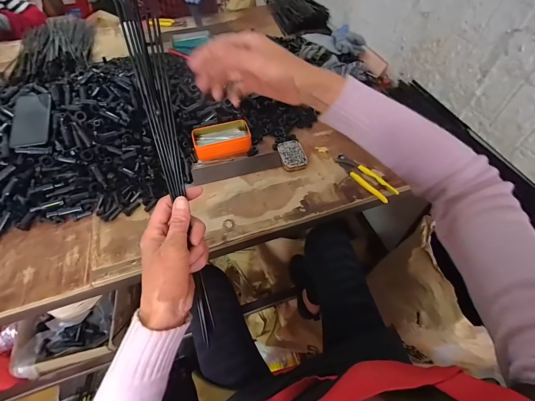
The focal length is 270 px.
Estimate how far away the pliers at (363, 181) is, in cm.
65.6
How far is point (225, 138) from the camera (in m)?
0.692
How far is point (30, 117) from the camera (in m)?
0.636
